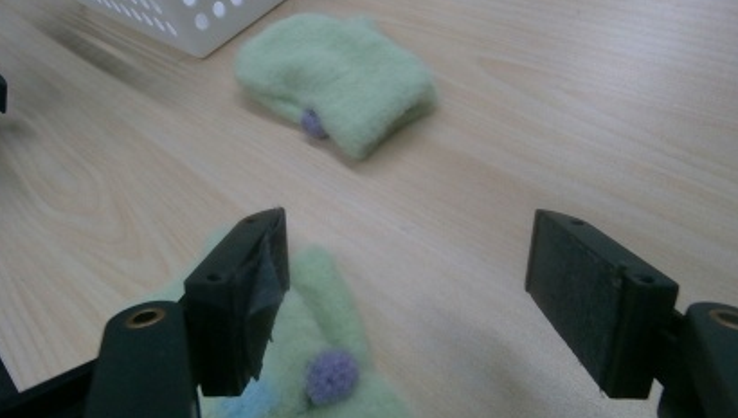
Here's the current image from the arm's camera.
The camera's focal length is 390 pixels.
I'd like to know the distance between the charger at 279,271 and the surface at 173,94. This image doesn't seem to have a charger in it.
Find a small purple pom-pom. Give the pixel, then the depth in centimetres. 332,375, 13.3 cm
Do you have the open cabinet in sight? no
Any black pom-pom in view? no
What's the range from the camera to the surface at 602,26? 22.1 cm
